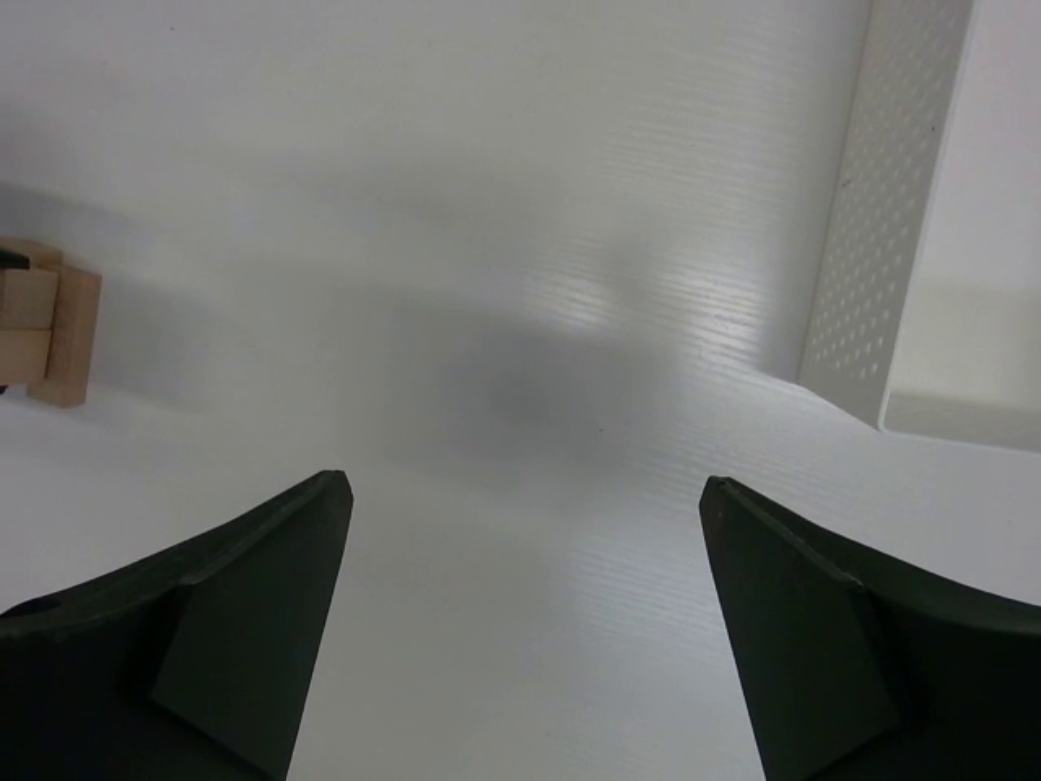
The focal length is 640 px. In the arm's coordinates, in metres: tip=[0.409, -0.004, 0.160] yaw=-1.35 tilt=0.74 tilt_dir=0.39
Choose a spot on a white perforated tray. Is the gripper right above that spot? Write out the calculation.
White perforated tray: at (887, 246)
Going straight down, the gripper lands at: (574, 396)
Offset right in the picture: about 0.114 m
Offset up in the picture: about 0.065 m
Picture right, in the arm's axes = (cos(yaw), sin(yaw)) = (cos(-1.35), sin(-1.35)) = (0.219, -0.976)
Picture up, in the arm's axes = (-sin(yaw), cos(yaw)) = (0.976, 0.219)
Move = offset right * picture right + offset up * picture up = 0.114 * (0.219, -0.976) + 0.065 * (0.976, 0.219) = (0.088, -0.097) m
Target = tip + move = (0.409, -0.004) + (0.088, -0.097) = (0.497, -0.101) m
Distance to move = sqrt(0.088^2 + (-0.097)^2) = 0.131 m
Lined up (within 0.02 m)? 0.131 >= 0.02, so no
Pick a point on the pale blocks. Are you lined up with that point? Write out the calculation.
Pale blocks: at (41, 332)
Going straight down, the gripper lands at: (574, 396)
Offset right in the picture: about -0.279 m
Offset up in the picture: about 0.033 m
Picture right, in the arm's axes = (cos(yaw), sin(yaw)) = (cos(-1.35), sin(-1.35)) = (0.219, -0.976)
Picture up, in the arm's axes = (-sin(yaw), cos(yaw)) = (0.976, 0.219)
Move = offset right * picture right + offset up * picture up = -0.279 * (0.219, -0.976) + 0.033 * (0.976, 0.219) = (-0.029, 0.280) m
Target = tip + move = (0.409, -0.004) + (-0.029, 0.280) = (0.380, 0.276) m
Distance to move = sqrt((-0.029)^2 + 0.280^2) = 0.281 m
Lined up (within 0.02 m)? 0.281 >= 0.02, so no
